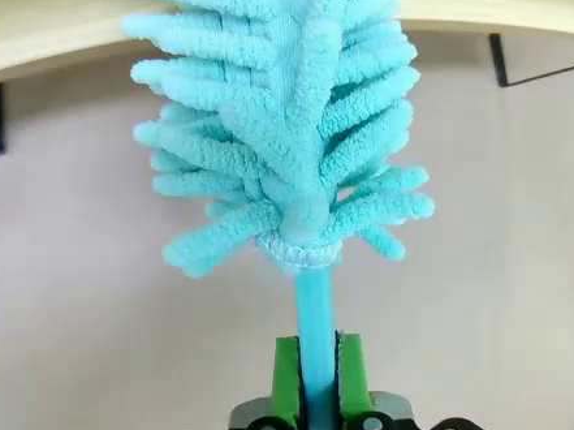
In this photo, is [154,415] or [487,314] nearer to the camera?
[154,415]

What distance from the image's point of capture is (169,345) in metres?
0.314

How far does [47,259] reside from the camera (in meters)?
0.291

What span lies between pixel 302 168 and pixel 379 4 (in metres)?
0.045

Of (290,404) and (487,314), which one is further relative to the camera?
(487,314)

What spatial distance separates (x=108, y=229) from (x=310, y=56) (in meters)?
0.244

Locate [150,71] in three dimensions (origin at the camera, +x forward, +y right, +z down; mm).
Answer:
(107, -33, -34)

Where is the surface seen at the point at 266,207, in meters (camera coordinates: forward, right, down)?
(0.106, -0.005, -0.002)

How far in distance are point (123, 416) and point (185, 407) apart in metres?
0.047

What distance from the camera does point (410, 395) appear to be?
362 mm

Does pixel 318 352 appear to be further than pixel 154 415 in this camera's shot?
No

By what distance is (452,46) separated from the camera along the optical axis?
1.165 feet

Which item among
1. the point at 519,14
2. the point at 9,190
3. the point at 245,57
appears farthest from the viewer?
the point at 9,190

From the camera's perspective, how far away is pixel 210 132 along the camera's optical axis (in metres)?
0.108

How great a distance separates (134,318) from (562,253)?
0.378 meters

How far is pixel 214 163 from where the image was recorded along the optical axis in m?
0.105

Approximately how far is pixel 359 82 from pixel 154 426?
29.9cm

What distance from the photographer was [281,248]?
110 millimetres

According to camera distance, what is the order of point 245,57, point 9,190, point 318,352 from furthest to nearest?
point 9,190 → point 318,352 → point 245,57

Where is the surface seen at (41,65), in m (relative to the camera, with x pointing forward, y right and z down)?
(0.148, -0.088, -0.054)

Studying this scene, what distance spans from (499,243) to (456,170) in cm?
7.6

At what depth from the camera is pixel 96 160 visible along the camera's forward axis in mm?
297

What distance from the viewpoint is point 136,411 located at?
1.013 ft
